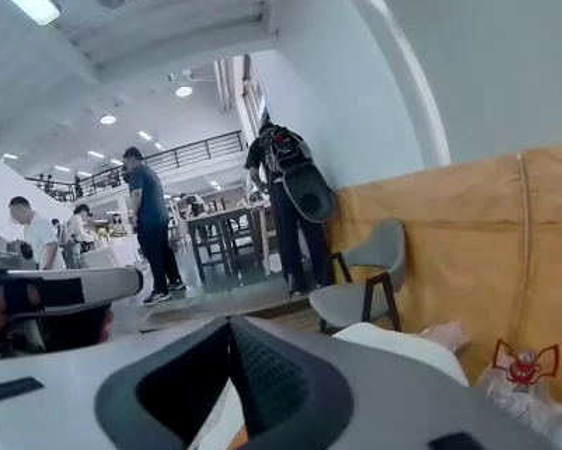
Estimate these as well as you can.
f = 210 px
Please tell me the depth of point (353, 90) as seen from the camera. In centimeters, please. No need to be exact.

117 cm

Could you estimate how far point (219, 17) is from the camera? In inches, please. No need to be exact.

57 in

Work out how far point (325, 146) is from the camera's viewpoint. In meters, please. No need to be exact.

1.73 m

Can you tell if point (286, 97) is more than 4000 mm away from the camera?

Nope

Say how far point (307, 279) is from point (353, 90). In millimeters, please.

1573 mm

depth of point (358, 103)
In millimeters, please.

1183 mm

